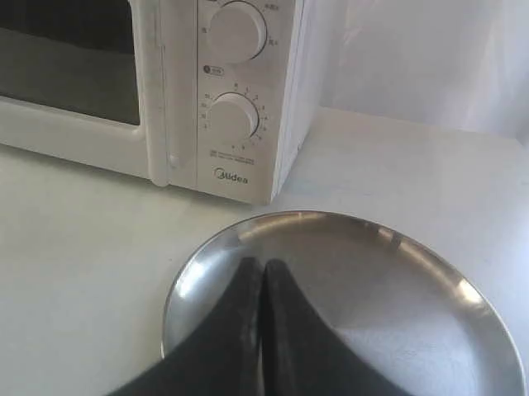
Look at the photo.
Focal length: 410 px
State the up/down offset of the wide round silvery metal tray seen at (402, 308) from the gripper's pointing line in the gripper's frame.
A. down by 15.1cm B. up by 15.1cm
A.

Which way should you move, and how far in each direction, so you point directly at the large white boxy microwave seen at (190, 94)?
A. right by 6.3cm, then up by 1.6cm B. left by 6.3cm, then up by 1.6cm
B.

Lateral offset direction of the wide round silvery metal tray relative to the TCP: left or right?
A. left B. right
B.

Depth reading at the large white boxy microwave?
A. 37.6cm B. 20.5cm
A.

How far past the fingertips, in the pointing direction, is the wide round silvery metal tray?
A. 18.6cm B. 9.8cm
A.

